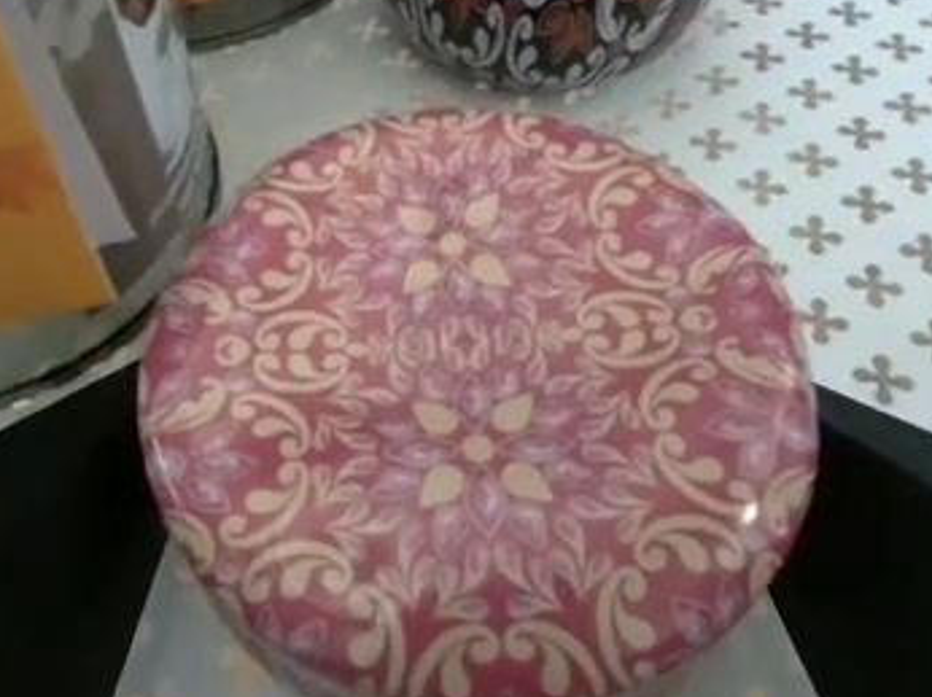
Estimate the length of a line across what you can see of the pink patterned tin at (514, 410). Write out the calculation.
Real size: about 5.8 cm
Opposite edges: (141, 410), (814, 410)
Apparent size = 814 - 141 = 673 px
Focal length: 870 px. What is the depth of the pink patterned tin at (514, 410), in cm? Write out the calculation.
Distance from the camera = focal length * real size / apparent size = 870 * 5.8 / 673 = 7.5 cm
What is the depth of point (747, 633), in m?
0.102
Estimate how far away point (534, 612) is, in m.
0.065
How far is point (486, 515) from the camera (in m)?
0.069
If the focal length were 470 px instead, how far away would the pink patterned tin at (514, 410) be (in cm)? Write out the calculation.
Distance from the camera = focal length * real size / apparent size = 470 * 5.8 / 673 = 4.1 cm
